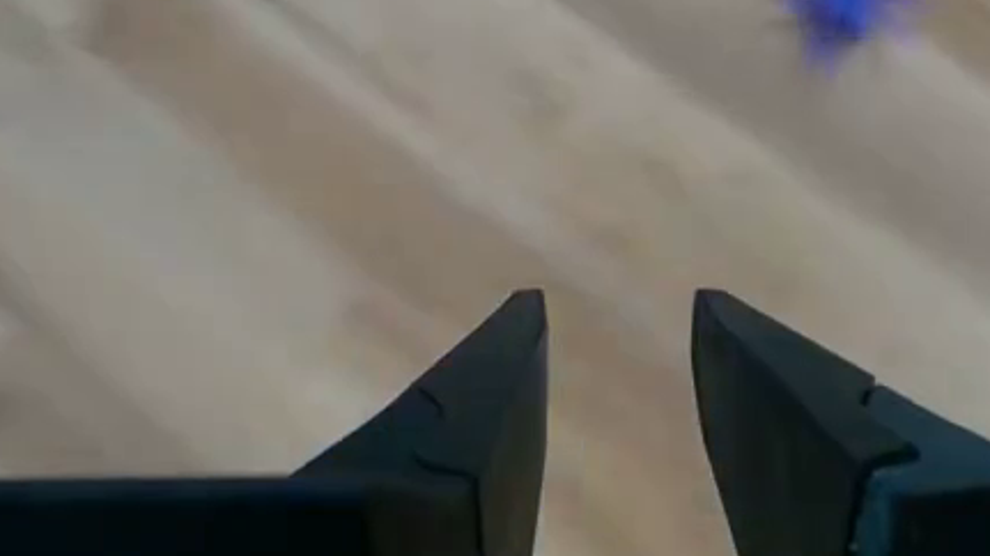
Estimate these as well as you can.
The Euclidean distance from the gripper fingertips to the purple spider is 12 centimeters.
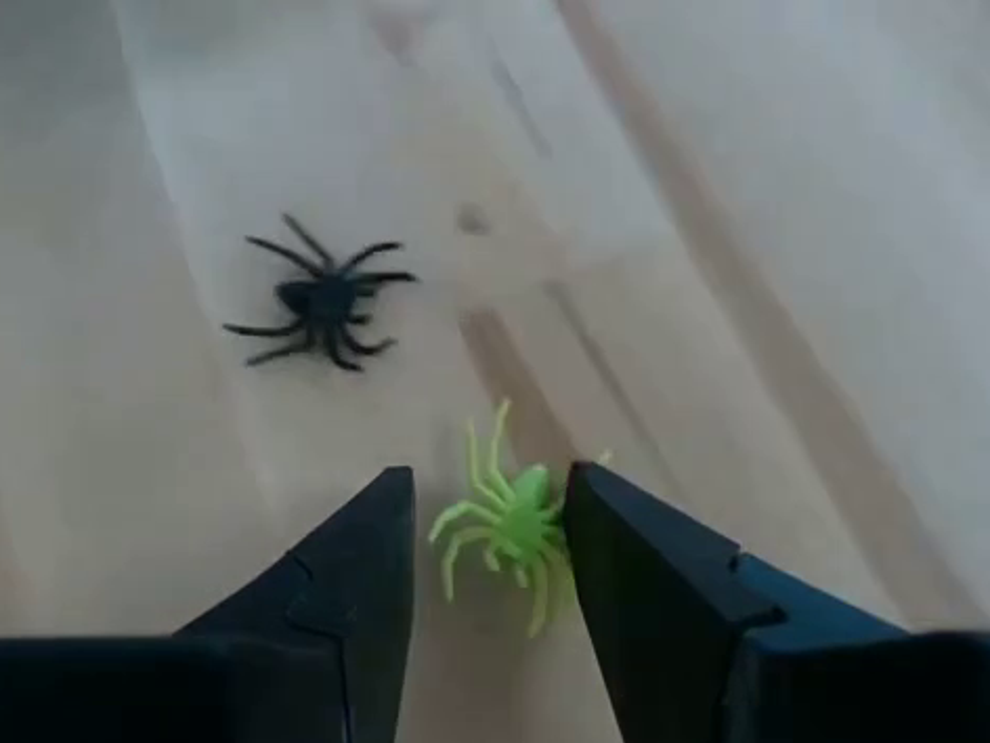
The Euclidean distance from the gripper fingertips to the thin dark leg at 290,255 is 6 centimeters.
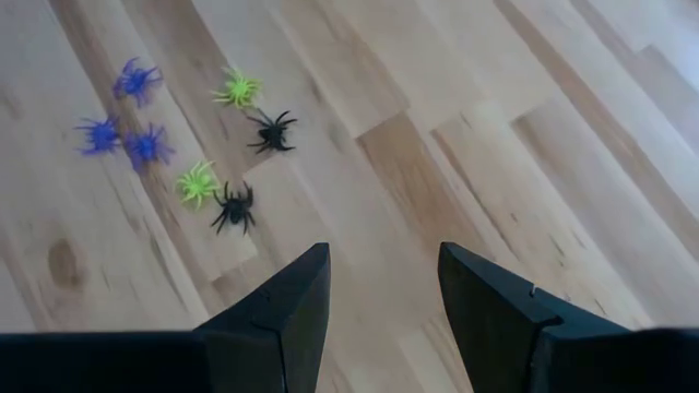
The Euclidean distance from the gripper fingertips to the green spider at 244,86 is 18 centimeters.
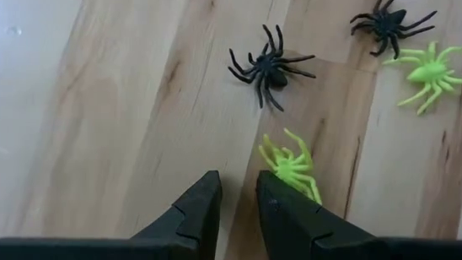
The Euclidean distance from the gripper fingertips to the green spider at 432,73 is 9 centimeters.
